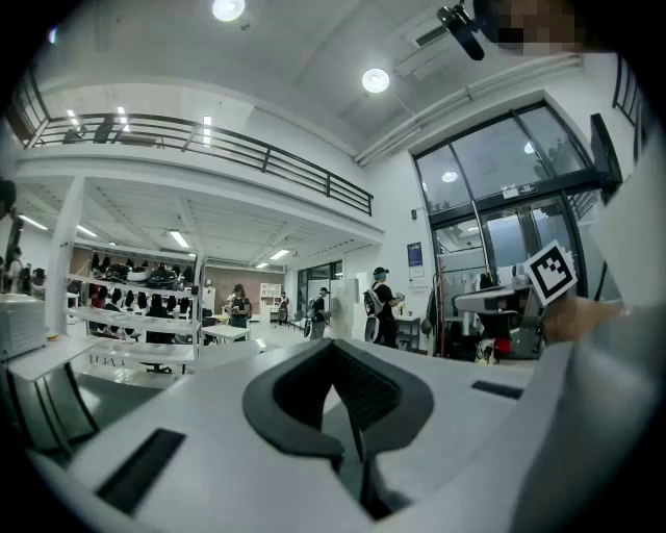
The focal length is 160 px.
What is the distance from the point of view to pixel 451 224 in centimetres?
261.2

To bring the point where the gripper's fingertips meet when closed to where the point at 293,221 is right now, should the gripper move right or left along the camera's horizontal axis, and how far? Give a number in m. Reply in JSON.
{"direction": "left", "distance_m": 0.613}

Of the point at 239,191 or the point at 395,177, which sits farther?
the point at 395,177

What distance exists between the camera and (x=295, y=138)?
110.18 inches

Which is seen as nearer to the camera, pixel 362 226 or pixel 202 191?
pixel 202 191

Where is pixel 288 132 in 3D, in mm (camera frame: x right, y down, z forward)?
(-902, -2773, 2714)

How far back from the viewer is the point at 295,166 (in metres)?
2.581

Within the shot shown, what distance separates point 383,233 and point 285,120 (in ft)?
11.282

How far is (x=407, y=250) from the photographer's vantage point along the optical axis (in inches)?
119.23

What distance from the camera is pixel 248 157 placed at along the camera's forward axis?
2099 millimetres

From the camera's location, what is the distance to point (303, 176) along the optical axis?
266.7 cm

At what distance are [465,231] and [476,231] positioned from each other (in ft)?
0.649

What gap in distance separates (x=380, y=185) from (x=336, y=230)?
6.606 ft

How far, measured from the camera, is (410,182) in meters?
3.079

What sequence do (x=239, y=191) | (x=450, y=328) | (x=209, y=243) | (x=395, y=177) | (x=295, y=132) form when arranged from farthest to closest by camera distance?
(x=209, y=243)
(x=395, y=177)
(x=295, y=132)
(x=450, y=328)
(x=239, y=191)

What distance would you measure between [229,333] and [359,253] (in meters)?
3.431

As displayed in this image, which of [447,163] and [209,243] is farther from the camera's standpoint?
[209,243]

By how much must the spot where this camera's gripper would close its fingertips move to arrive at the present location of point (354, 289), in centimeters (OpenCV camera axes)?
(51.7, 56.4, 340.9)

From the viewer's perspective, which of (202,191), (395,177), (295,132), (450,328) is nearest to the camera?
(202,191)

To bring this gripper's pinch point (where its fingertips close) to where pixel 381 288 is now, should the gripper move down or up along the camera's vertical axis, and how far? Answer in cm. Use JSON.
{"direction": "down", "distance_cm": 35.3}

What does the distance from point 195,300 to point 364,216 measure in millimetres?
3126

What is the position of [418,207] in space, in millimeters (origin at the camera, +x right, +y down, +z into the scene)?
(1813, -1145, 2909)

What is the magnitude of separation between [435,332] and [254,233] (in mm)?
4420

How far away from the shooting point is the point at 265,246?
13.999 feet

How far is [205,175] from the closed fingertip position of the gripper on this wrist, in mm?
2428

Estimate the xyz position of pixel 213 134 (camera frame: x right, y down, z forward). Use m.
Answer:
(-1.868, -2.044, 1.718)

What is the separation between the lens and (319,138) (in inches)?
128.07
